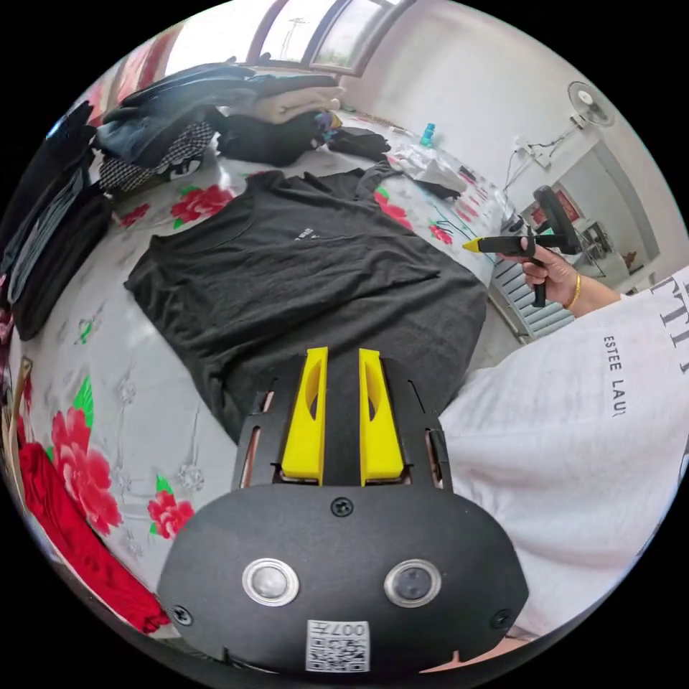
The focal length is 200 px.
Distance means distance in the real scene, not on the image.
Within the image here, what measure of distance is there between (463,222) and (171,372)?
877 mm

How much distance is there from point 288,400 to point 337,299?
8.49 inches

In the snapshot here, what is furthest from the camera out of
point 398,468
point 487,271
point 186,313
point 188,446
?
point 487,271

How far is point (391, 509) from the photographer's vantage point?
44mm

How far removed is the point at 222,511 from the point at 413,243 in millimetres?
470

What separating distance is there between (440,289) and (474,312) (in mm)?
97

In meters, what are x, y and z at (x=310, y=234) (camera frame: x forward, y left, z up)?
(0.307, 0.062, 0.195)

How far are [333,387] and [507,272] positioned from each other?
2030 mm

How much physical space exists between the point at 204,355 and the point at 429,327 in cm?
32.3

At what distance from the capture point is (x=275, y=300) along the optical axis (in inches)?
9.85

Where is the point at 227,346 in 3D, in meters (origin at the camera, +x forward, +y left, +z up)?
(0.213, 0.141, 0.004)

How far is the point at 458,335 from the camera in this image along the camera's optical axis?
32.9 cm

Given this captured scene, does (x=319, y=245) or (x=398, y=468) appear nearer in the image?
(x=398, y=468)

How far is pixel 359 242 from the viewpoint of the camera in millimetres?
332

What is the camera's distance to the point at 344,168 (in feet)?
1.512

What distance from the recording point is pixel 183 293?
0.700 ft

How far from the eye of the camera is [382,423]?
0.077 m

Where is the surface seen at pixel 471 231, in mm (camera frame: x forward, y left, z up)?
(564, -441, 418)

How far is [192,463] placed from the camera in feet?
0.537

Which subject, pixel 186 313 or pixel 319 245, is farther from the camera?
pixel 319 245

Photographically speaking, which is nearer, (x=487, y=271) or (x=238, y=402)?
(x=238, y=402)

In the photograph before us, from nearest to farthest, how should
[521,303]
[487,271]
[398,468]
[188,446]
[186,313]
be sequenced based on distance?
[398,468] < [188,446] < [186,313] < [487,271] < [521,303]

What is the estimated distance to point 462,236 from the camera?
1.671 ft
